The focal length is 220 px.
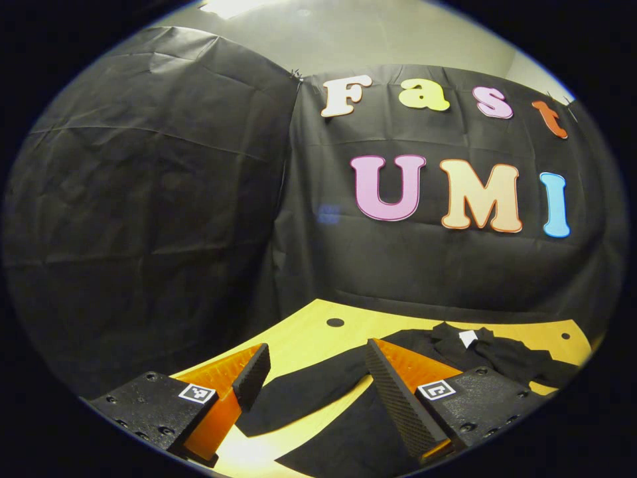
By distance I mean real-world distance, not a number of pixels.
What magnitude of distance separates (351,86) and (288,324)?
3.981 feet

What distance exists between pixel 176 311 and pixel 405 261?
2.710 ft

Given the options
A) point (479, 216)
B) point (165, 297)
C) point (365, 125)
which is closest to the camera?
point (165, 297)

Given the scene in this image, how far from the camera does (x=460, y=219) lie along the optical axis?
64.3 cm

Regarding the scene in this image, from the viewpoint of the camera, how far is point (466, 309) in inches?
24.75

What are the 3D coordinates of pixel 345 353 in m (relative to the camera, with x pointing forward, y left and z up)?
(0.390, -0.060, -0.280)

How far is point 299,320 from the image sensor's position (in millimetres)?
539

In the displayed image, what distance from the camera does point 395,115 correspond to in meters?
0.714

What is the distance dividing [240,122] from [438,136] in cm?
78.8

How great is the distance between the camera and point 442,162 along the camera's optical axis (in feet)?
2.136

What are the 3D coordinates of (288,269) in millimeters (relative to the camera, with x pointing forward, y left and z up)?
(952, 139, -158)

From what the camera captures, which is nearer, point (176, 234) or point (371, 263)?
point (176, 234)

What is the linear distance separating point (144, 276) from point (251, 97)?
881 mm

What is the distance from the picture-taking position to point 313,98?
0.897m

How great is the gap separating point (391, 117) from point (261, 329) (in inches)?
48.55

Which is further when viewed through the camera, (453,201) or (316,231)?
(316,231)

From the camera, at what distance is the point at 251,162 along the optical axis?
2.518ft

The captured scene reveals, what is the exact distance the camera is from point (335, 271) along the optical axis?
0.885 m

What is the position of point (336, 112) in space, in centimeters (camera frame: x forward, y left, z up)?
(85.3, -9.1, 70.2)

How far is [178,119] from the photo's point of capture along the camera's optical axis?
453mm

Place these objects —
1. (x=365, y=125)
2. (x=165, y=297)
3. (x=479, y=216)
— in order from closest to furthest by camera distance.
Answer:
(x=165, y=297) < (x=479, y=216) < (x=365, y=125)

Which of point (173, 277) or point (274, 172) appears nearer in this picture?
point (173, 277)

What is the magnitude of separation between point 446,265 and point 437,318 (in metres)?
0.244
